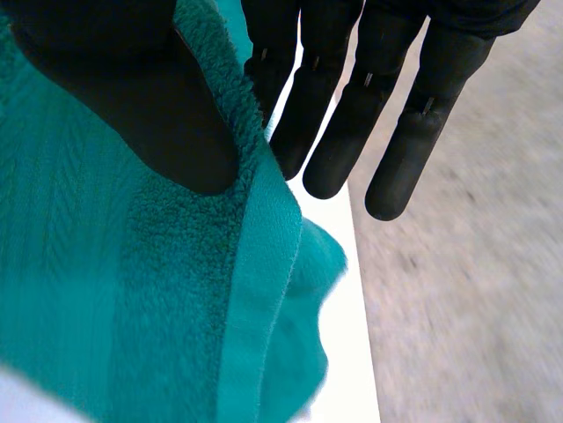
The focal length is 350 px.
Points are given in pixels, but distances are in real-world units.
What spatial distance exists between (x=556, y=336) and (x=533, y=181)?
0.601 feet

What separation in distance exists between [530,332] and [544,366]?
0.117 ft

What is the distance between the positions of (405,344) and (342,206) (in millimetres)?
206

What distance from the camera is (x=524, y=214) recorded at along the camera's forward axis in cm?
42.7

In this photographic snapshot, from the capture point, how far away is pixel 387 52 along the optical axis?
0.120 meters

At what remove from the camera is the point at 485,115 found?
1.571 feet

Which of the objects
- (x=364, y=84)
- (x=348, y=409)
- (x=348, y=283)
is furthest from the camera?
(x=348, y=283)

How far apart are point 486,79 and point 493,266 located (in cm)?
26.4

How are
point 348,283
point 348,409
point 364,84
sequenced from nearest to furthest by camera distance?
1. point 364,84
2. point 348,409
3. point 348,283

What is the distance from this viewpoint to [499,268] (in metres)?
0.428

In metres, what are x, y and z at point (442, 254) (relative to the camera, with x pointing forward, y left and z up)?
(0.465, -0.222, -0.061)

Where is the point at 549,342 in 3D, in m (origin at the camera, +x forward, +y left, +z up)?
(0.386, -0.305, -0.150)

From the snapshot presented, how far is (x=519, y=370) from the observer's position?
1.293 ft

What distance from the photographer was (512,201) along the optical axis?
1.434 feet

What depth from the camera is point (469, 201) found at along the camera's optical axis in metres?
0.464

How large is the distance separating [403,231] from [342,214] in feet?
0.296

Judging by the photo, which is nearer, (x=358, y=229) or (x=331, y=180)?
(x=331, y=180)

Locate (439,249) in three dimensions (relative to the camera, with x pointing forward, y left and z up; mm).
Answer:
(469, -219, -56)

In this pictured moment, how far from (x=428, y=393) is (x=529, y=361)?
0.121 metres

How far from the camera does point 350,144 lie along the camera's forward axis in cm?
13.0

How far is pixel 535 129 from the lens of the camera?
443 mm

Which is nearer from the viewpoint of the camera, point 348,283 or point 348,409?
point 348,409
